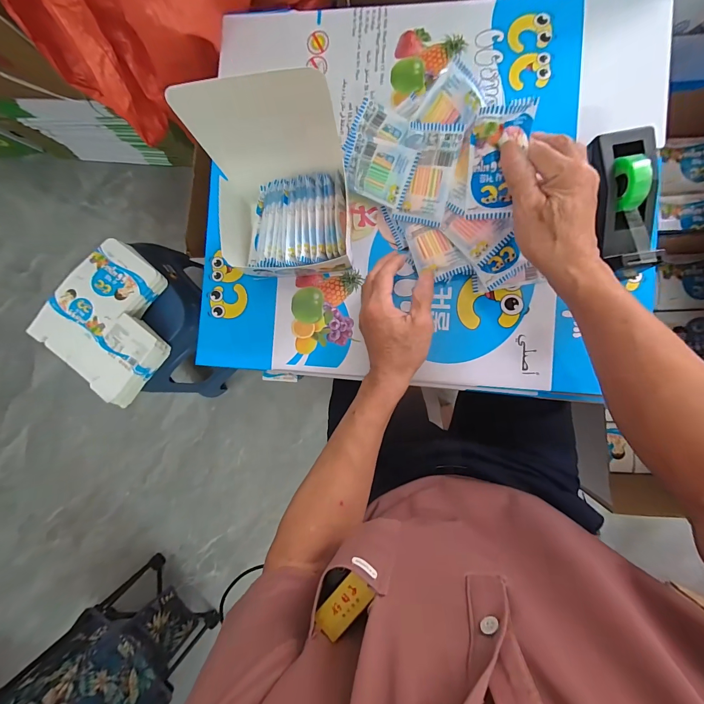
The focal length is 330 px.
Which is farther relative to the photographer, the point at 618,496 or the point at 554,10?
the point at 618,496

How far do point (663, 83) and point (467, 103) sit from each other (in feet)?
0.881

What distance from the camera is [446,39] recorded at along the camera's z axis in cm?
43.6

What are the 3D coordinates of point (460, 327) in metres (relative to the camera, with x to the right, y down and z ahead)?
(0.142, -0.032, 0.429)

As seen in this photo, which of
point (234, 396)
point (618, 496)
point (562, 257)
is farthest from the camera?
point (234, 396)

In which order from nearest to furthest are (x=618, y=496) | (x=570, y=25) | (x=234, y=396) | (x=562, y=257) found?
1. (x=562, y=257)
2. (x=570, y=25)
3. (x=618, y=496)
4. (x=234, y=396)

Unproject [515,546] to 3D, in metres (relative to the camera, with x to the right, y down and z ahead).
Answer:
(0.134, 0.160, 0.269)

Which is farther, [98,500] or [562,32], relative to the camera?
[98,500]

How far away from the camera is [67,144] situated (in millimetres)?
1157

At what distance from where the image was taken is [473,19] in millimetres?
431

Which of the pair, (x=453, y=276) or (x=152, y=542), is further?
(x=152, y=542)

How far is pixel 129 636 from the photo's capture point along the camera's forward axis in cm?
89.7

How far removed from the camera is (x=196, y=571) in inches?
44.83

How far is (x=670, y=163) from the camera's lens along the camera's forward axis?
629mm

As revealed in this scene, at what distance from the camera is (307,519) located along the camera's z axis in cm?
33.3

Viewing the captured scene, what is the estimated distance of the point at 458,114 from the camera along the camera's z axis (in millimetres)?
352

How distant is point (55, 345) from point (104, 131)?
0.789 meters

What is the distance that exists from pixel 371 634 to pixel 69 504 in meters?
1.504

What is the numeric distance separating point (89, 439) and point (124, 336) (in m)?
0.737

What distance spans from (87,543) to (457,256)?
1597 mm

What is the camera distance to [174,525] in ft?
3.829

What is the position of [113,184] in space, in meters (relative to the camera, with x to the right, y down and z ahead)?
(-0.876, -0.612, 1.204)

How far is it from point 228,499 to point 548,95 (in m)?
1.259
